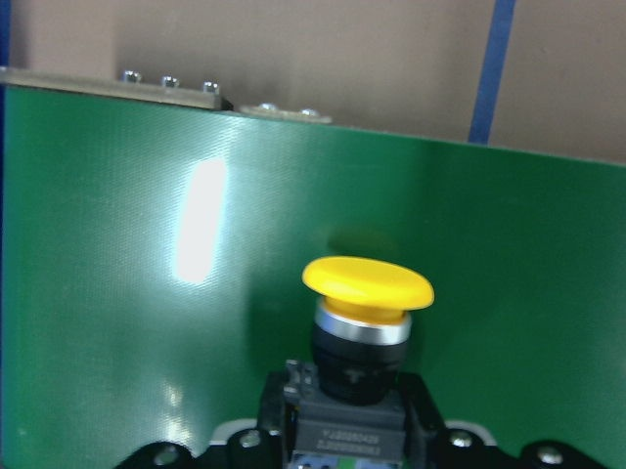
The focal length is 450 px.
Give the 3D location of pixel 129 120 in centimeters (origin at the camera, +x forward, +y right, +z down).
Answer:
(15.9, -6.5, -4.1)

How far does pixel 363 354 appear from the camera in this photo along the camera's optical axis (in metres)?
0.13

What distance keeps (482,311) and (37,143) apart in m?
0.17

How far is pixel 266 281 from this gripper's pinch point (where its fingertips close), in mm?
52

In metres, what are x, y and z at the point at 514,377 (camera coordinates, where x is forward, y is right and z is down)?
(0.174, 0.076, 0.054)

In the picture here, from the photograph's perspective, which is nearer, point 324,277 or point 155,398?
point 324,277

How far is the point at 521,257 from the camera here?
167mm

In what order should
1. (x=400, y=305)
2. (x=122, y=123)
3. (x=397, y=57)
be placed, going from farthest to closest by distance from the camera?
(x=397, y=57), (x=122, y=123), (x=400, y=305)

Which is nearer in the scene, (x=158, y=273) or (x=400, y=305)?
(x=400, y=305)

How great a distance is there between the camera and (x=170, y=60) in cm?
22.1

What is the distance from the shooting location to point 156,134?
16.0cm

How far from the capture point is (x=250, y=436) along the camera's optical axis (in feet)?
0.37

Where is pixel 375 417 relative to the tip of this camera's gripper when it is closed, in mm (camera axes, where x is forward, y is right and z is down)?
(-27, 5, -4)

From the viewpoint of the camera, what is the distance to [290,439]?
5.23 inches

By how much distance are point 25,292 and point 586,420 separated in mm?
220

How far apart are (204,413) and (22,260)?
89 mm

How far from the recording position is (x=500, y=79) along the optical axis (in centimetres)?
22.1

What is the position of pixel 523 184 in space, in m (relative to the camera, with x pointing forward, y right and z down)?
(0.162, 0.075, -0.019)

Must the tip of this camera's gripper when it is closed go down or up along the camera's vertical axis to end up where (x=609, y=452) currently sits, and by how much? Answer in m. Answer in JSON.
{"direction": "down", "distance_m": 0.028}

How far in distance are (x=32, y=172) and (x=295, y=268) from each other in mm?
101

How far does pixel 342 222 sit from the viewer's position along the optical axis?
0.543ft

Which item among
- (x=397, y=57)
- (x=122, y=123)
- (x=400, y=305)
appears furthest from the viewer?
(x=397, y=57)

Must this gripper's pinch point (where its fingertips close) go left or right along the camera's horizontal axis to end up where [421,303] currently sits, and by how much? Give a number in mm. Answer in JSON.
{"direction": "right", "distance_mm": 20}

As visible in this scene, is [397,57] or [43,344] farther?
[397,57]

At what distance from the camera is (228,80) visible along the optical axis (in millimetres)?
222

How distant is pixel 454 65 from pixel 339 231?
0.11 m

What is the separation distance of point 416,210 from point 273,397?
0.08 meters
